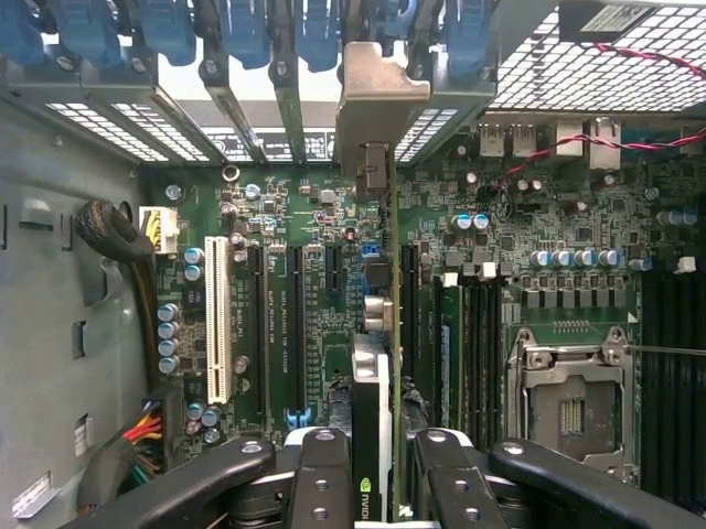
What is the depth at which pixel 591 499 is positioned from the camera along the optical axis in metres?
0.083

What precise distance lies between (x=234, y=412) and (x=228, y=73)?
17.6 cm

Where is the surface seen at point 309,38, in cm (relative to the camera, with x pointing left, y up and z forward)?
(1.1, 6.2, 11.6)

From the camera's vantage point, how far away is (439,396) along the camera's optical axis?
24.0 centimetres

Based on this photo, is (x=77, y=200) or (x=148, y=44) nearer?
(x=148, y=44)

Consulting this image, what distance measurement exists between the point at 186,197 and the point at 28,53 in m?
0.117

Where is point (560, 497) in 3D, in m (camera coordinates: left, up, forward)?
(-0.043, -0.047, 0.089)

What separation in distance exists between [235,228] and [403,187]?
0.094 m

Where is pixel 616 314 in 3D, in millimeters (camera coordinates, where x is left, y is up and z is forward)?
(-154, -26, 251)

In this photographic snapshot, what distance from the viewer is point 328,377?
24.0 cm

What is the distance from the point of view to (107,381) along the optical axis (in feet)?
0.635

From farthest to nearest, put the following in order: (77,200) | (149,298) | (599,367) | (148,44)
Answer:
1. (599,367)
2. (149,298)
3. (77,200)
4. (148,44)

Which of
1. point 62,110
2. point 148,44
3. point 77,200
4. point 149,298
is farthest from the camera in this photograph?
point 149,298

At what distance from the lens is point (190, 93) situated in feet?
0.447

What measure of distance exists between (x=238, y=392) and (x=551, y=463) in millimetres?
177

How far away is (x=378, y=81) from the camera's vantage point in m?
0.120

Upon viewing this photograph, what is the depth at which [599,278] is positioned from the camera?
0.817ft

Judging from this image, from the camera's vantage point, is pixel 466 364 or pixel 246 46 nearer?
pixel 246 46

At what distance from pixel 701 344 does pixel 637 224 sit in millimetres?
82

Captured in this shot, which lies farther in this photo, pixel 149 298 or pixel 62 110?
pixel 149 298

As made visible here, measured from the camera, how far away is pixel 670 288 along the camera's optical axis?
0.248 metres

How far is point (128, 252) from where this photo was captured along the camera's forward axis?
176 mm

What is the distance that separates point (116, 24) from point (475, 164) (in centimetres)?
18.2
